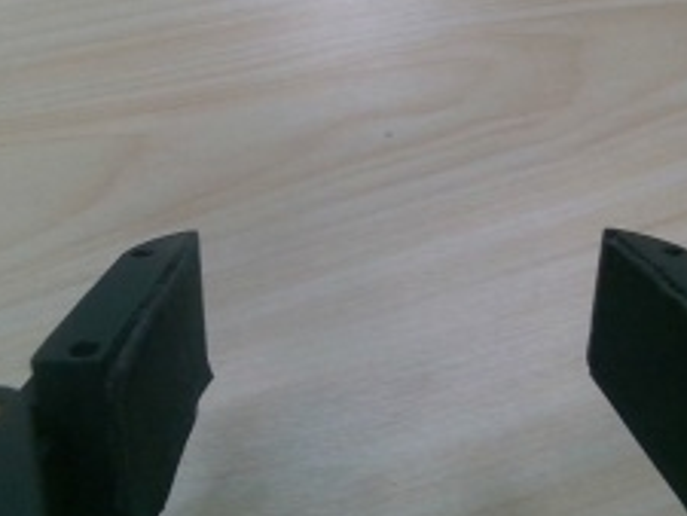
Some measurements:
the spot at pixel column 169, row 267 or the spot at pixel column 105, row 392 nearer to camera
the spot at pixel column 105, row 392
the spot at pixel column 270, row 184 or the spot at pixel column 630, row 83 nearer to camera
the spot at pixel column 270, row 184
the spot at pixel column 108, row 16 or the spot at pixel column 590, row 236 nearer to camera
the spot at pixel column 590, row 236
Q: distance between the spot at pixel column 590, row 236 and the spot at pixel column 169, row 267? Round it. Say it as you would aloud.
eleven centimetres
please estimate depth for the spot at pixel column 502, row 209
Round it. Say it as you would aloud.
sixteen centimetres
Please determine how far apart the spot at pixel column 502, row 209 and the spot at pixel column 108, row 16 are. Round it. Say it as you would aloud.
twelve centimetres
